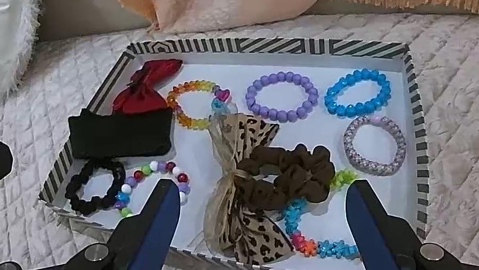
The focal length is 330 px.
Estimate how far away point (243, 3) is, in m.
0.415
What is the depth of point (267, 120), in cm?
32.0
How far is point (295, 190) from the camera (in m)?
0.240
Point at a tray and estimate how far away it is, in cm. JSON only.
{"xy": [229, 61], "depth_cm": 38.0}
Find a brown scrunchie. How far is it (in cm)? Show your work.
Pixel: (307, 173)
Edges: (284, 148), (285, 205)
Apparent span = √((285 − 284)² + (205 − 148)²) = 57 px
Actual span ≈ 4.6 cm
Distance = focal length × actual span / apparent span = 330 × 4.6 / 57 = 26.6 cm
